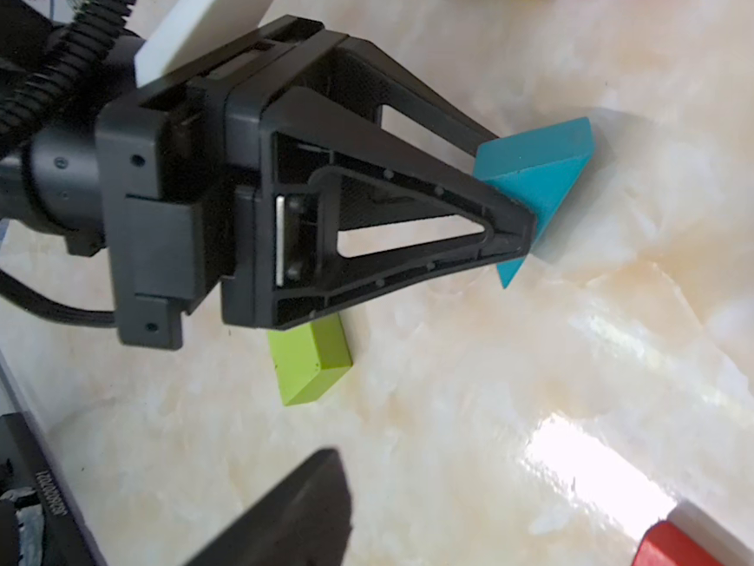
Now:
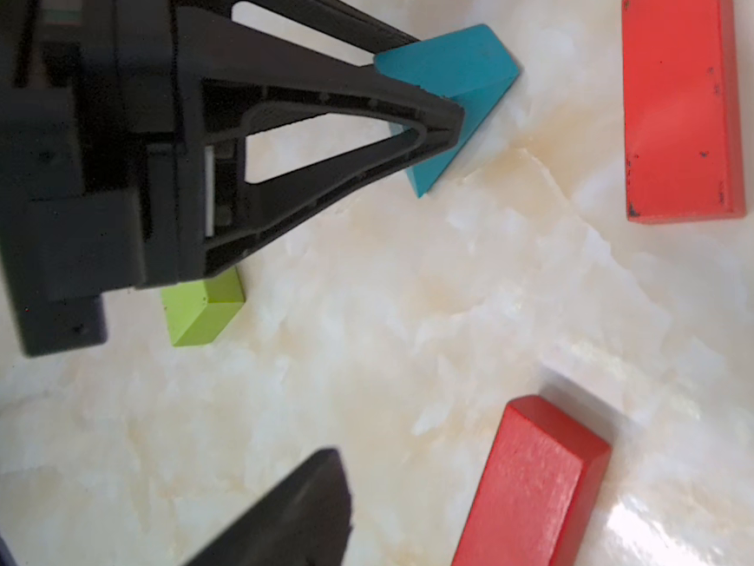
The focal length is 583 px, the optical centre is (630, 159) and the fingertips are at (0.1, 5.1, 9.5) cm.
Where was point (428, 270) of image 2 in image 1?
[549, 370]
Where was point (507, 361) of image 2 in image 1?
[633, 478]
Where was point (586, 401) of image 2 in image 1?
[720, 536]
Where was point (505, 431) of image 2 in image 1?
[641, 561]
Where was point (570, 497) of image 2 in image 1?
out of view
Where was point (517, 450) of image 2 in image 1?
out of view
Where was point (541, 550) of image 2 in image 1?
out of view
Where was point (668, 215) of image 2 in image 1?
out of view
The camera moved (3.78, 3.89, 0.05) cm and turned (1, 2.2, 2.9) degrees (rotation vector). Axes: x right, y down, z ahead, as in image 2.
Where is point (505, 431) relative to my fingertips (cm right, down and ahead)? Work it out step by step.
Match in image 1: (641, 561)
Lens distortion: small
Without the rotation = (641, 561) rotated by (-1, -2.2, -2.9) degrees = (639, 575)
Disparity in y = 575 - 431 = 144 px
Pixels from centre = 575 - 159 = 416 px
Depth = (focal length * move down - pixels from centre * move ahead) / disparity = (583 * 3.89 - 416 * 0.05) / 144 = (2267.87 - 20.8) / 144 = 2247.07 / 144 = 15.6 cm
Right of the camera ~ -3.4 cm
Down from the camera ~ 6.8 cm
From the fingertips = (right, down, depth) - fingertips = (-3.4, 6.8, 15.6) - (0.1, 5.1, 9.5) = (-3.5, 1.7, 6.1) cm
Would closing now pinch that exact spot? no
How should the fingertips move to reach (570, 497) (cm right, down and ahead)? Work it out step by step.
Match in image 1: out of view, so can't triangulate
Depth by eye ~ 15.1 cm
Right of the camera ~ -1.6 cm
Down from the camera ~ 8.2 cm
From the fingertips = (right, down, depth) - fingertips = (-1.6, 8.2, 15.1) - (0.1, 5.1, 9.5) = (-1.7, 3.1, 5.6) cm
Would closing now pinch that exact spot? no
